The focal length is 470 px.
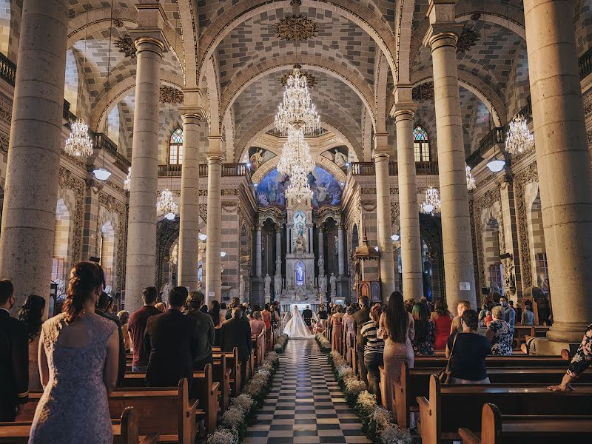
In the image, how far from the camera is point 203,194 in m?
25.2

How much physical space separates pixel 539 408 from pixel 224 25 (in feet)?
49.1

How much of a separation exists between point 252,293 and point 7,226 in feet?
98.6

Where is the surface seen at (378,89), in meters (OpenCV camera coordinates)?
(3.39, -5.45, 19.10)

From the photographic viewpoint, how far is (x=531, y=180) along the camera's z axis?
58.0ft

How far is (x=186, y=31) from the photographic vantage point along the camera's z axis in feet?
48.5

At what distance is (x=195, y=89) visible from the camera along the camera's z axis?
1468cm

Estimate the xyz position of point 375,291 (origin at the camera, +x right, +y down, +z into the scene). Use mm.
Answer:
(3371, 2932, 19708)

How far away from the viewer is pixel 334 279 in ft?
110

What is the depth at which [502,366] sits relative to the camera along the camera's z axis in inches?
204

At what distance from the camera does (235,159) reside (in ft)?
82.5

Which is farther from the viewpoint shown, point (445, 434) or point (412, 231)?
point (412, 231)

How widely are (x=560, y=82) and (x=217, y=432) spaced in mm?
5714

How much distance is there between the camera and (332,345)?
566 inches

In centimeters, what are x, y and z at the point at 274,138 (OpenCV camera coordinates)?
(-147, -561, 3136)

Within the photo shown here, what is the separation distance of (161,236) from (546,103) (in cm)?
2835

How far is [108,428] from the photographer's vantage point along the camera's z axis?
2.50 metres

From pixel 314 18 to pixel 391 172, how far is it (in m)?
9.25

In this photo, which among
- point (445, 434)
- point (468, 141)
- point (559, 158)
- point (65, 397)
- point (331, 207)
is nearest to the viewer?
point (65, 397)

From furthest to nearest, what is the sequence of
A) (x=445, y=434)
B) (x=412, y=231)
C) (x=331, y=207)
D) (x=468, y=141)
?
1. (x=331, y=207)
2. (x=468, y=141)
3. (x=412, y=231)
4. (x=445, y=434)

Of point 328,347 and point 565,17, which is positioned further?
point 328,347

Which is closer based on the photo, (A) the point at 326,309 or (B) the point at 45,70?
(B) the point at 45,70

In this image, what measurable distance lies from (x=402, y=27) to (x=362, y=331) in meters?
10.9
